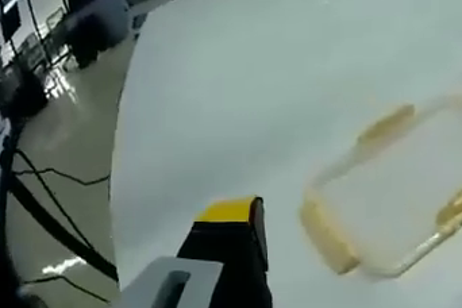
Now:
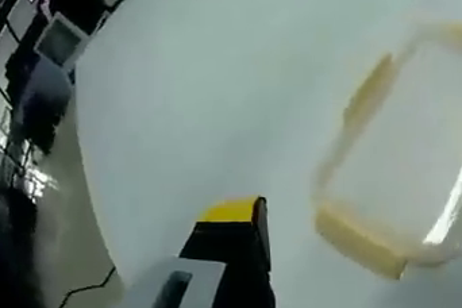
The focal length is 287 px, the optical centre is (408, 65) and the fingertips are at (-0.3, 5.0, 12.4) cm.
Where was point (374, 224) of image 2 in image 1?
[344, 225]
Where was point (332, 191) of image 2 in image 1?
[324, 193]
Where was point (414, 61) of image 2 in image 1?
[433, 119]
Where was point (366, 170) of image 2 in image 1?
[358, 186]
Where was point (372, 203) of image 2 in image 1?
[351, 212]
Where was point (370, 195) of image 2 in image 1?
[353, 204]
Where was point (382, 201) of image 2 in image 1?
[360, 212]
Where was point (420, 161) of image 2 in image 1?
[404, 193]
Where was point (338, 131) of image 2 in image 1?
[348, 151]
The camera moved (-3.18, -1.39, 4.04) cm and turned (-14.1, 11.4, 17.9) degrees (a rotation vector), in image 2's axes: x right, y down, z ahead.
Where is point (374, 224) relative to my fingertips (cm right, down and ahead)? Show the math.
In image 1: (344, 225)
Lens distortion: too large to triangulate
Depth by eye ≈ 16.4 cm
Right of the camera ≈ -2.2 cm
Down from the camera ≈ 10.2 cm
Offset = (right, down, depth) - fingertips = (-2.2, 10.2, 16.4) - (-0.3, 5.0, 12.4) = (-1.9, 5.2, 4.0) cm
Between the fingers? no
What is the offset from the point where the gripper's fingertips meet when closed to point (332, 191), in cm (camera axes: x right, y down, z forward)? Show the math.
In image 1: (324, 193)
Lens distortion: too large to triangulate
Depth by eye ≈ 18.1 cm
Right of the camera ≈ -5.3 cm
Down from the camera ≈ 8.7 cm
Offset = (right, down, depth) - fingertips = (-5.3, 8.7, 18.1) - (-0.3, 5.0, 12.4) = (-5.0, 3.7, 5.7) cm
Between the fingers? no
